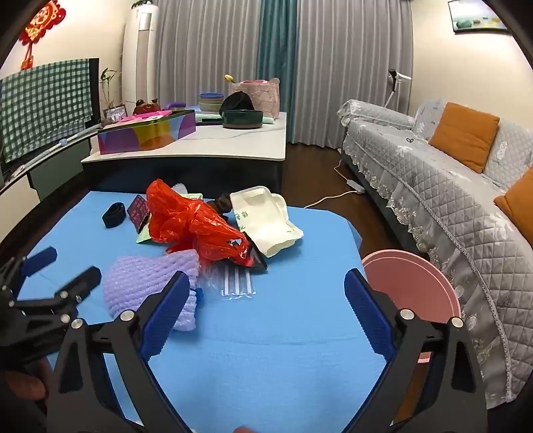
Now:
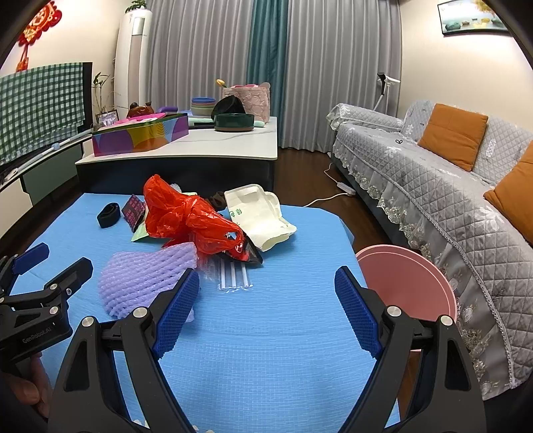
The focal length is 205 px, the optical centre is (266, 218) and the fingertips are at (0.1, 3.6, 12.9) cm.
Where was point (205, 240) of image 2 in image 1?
[209, 246]
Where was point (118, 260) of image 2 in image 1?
[122, 265]
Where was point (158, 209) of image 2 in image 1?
[161, 214]
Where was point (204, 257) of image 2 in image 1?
[207, 263]
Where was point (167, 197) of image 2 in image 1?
[169, 202]
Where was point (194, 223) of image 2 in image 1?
[197, 230]
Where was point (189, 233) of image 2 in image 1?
[192, 238]
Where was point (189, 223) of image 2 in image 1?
[192, 229]
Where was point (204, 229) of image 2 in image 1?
[207, 236]
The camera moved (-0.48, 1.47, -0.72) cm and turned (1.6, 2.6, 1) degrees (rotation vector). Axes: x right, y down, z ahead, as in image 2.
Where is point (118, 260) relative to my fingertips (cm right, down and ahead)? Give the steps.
In image 1: (122, 265)
Lens distortion: too large to triangulate
Depth by eye ≈ 20.3 cm
Right of the camera ≈ -18.4 cm
Down from the camera ≈ 5.3 cm
From the fingertips = (right, down, depth) - fingertips = (-18.4, 5.3, 20.3) - (0.1, 3.6, 12.9) = (-18.5, 1.7, 7.4) cm
Between the fingers? no
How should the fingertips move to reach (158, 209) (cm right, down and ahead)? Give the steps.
In image 1: (161, 214)
Lens distortion: large, but it has little effect on this depth
Corrected for the turn = (161, 214) rotated by (-1.6, -2.6, -1) degrees = (149, 222)
Disparity in y = 222 - 209 = 13 px
Pixels from centre = 222 - 218 = 4 px
Depth = (focal length · move down - pixels from centre · move ahead) / disparity = (205 · 1.47 - 4 · (-0.72)) / 13 = (301.35 - (-2.88)) / 13 = 304.23 / 13 = 23.4 cm
Right of the camera ≈ -13.6 cm
Down from the camera ≈ -1.1 cm
From the fingertips = (right, down, depth) - fingertips = (-13.6, -1.1, 23.4) - (0.1, 3.6, 12.9) = (-13.7, -4.7, 10.5) cm
Between the fingers? no
